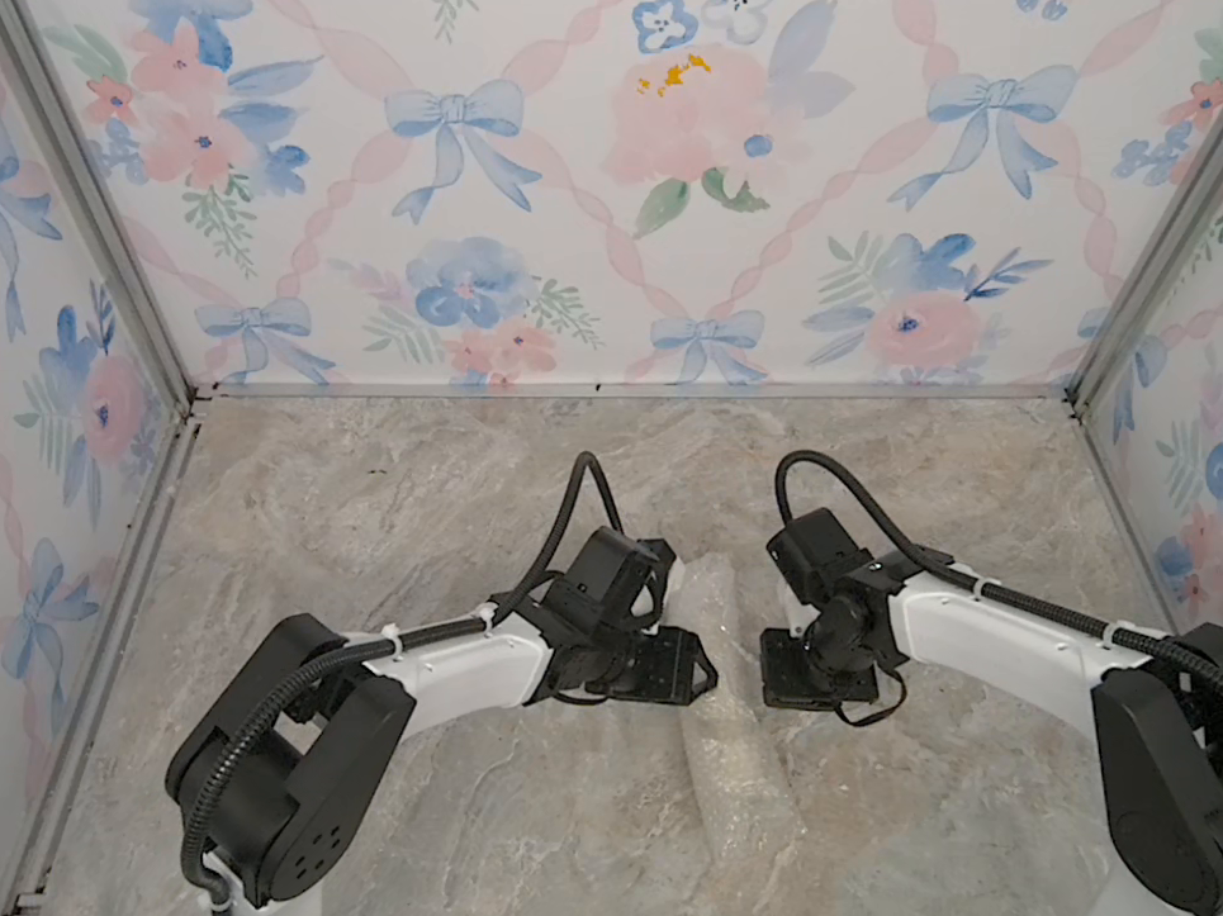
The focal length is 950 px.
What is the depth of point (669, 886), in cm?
84.2
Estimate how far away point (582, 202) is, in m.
1.06
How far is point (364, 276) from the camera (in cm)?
112.4
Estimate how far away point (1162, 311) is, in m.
1.11
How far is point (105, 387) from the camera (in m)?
1.09
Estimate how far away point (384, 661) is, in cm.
54.2
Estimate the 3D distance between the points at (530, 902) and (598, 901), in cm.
6.1
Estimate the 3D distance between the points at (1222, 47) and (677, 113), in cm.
52.8
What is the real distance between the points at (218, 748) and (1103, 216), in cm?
105.9
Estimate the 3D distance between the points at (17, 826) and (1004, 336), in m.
1.24
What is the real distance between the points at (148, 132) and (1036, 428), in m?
1.09
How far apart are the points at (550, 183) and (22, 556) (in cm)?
66.1
